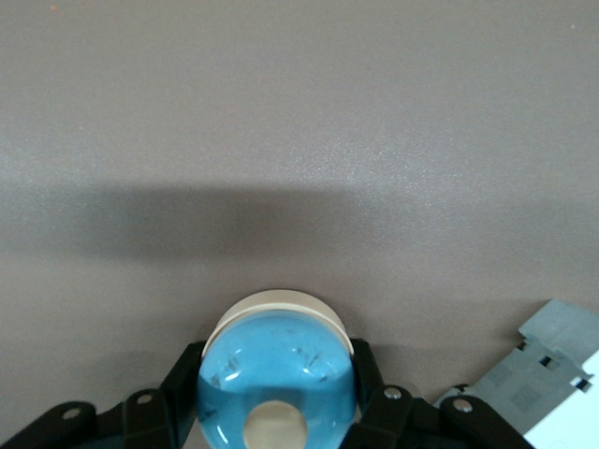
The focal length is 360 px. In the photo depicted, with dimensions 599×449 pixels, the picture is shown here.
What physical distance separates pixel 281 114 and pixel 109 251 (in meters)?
0.089

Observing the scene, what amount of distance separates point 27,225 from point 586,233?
0.230 metres

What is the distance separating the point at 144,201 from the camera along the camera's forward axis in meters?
0.147

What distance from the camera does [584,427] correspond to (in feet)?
0.386

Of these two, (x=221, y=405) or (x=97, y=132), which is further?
(x=97, y=132)

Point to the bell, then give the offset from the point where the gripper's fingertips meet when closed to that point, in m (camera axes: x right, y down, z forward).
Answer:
(276, 369), offset (0.003, -0.013, -0.048)

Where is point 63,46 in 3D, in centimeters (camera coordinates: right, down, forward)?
(-9.5, -7.2, 14.3)

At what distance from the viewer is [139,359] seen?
0.494 ft

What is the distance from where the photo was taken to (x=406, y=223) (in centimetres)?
14.8

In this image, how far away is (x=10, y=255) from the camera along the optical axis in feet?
0.485

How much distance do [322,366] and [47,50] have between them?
0.527 feet

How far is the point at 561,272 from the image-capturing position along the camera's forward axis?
14.9 centimetres

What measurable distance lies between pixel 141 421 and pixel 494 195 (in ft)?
0.486

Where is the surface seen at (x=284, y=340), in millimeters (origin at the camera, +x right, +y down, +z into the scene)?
(-6, 38, 120)

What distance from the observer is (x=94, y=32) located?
14.3 cm

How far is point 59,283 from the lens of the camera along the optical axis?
0.149m

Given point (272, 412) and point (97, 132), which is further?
point (97, 132)
